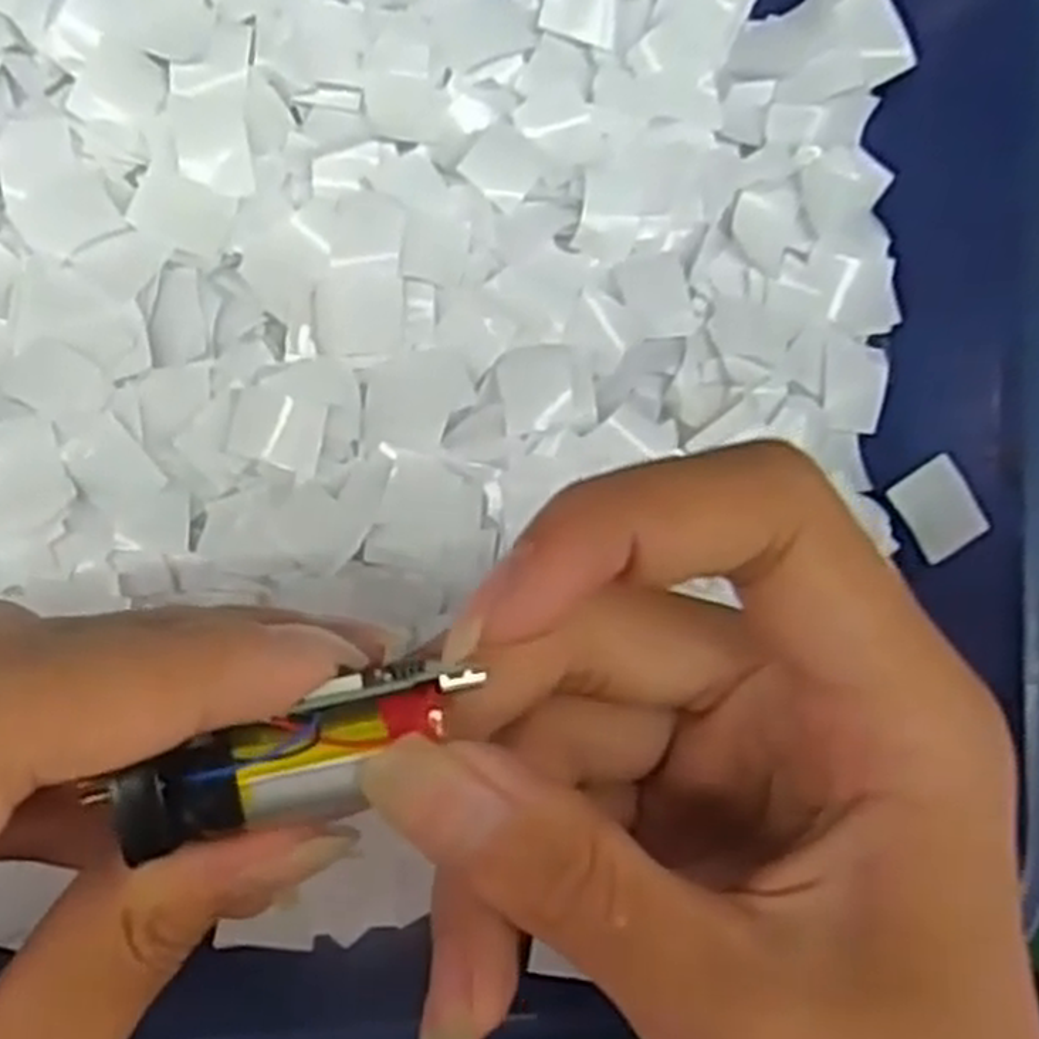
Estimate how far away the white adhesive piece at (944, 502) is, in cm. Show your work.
Edges: (914, 469), (963, 548)
True size ≈ 2.1 cm
Apparent size = sqrt((963 - 914)^2 + (548 - 469)^2) = 93 px
Focal length ≈ 1110 px
Distance = focal length * true size / apparent size = 1110 * 2.1 / 93 = 25.1 cm
